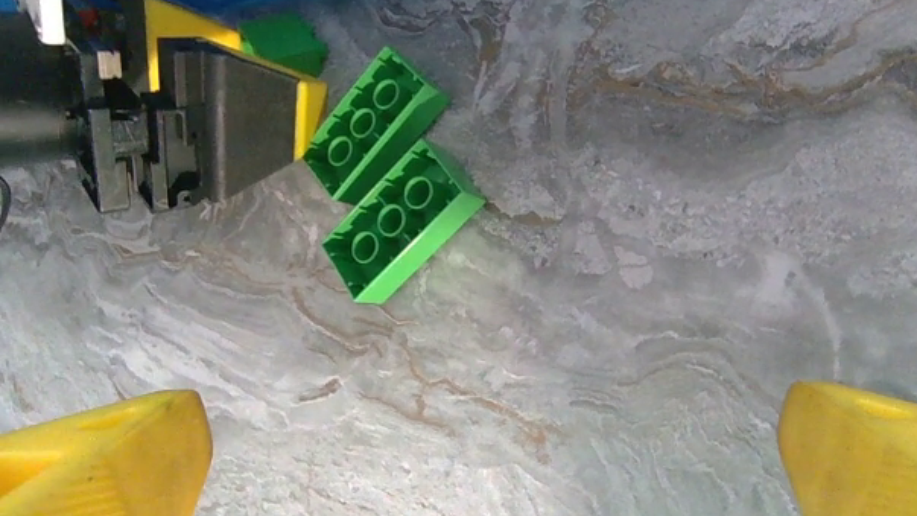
- Pushing it toward the image centre, which direction does the green brick at [282, 38] go: right or left?
- Right
- Does the green brick at [282, 38] lie within pixel columns width / 2 to width?
- No
